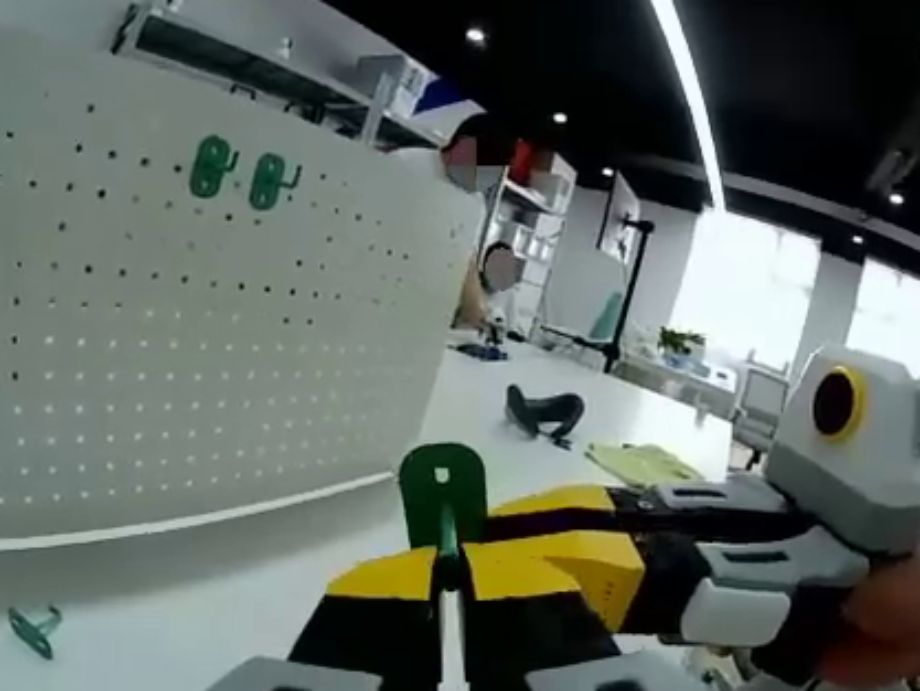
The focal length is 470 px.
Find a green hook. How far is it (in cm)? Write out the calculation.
Location: (442, 491)
Endpoints: (402, 505), (486, 496)
Apparent span = sqrt((486 - 402)^2 + (505 - 496)^2) = 84 px
Actual span: about 2.5 cm
Distance from the camera = focal length * actual span / apparent span = 470 * 2.5 / 84 = 14.0 cm
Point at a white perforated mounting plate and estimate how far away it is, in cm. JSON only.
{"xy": [56, 319], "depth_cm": 23.5}
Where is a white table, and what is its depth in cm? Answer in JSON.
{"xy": [166, 650], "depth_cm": 22.3}
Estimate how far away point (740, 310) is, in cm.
479.5
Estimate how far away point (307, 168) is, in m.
0.360
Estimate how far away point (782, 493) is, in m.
0.144
